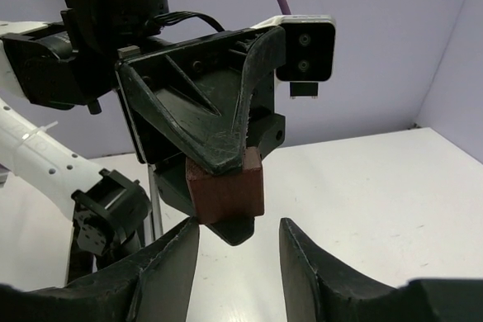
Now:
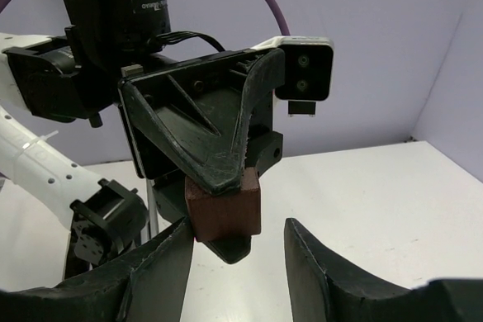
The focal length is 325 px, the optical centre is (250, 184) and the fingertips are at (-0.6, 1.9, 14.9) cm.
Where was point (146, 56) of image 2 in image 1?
[144, 39]
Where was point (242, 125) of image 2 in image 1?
[243, 105]
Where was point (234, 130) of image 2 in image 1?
[234, 110]
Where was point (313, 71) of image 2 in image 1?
[314, 50]
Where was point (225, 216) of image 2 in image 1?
[227, 196]
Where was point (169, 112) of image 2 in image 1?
[168, 94]
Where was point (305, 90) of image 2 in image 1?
[306, 70]
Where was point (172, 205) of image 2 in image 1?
[174, 189]
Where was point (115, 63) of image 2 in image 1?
[112, 47]
